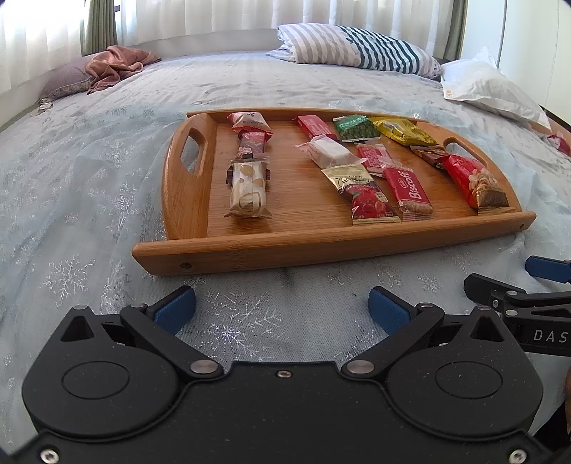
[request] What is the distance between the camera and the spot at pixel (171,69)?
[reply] roughly 866 mm
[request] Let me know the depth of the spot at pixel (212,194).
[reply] roughly 215 mm
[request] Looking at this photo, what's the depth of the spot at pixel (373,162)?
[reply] roughly 258 mm
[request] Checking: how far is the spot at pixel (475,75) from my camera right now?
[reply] roughly 764 mm
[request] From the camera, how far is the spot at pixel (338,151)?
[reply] roughly 244 mm
